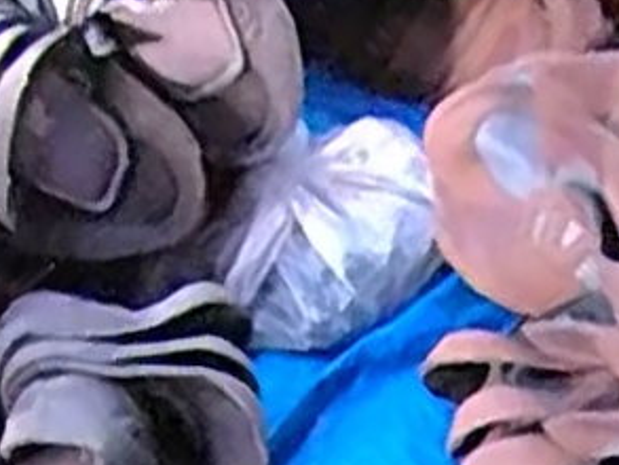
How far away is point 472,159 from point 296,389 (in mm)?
229

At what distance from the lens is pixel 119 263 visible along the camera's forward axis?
109.2 centimetres

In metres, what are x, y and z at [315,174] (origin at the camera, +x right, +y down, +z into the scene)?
(0.004, -0.049, 1.209)

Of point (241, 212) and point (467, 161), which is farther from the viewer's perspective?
point (241, 212)

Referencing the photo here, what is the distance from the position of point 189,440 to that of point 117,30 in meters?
0.353

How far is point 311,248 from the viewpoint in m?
1.123

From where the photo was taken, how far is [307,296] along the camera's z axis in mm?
1135

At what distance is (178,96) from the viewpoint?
1.138 meters

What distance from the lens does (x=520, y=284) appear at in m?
0.999

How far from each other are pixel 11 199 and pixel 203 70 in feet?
0.676

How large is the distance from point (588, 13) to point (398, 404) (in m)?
0.507

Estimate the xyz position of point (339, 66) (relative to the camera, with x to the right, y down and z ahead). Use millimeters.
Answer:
(26, -157, 1349)

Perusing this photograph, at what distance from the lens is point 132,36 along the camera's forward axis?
1.112 meters

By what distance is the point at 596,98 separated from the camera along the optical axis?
0.883m

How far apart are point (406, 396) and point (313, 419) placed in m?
0.074

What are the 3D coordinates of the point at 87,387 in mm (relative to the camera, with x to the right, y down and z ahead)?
(-148, 104, 922)

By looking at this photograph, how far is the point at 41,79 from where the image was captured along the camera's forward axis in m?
1.067

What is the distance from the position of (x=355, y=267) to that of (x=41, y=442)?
0.335 metres

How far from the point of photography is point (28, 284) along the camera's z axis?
102.4 centimetres
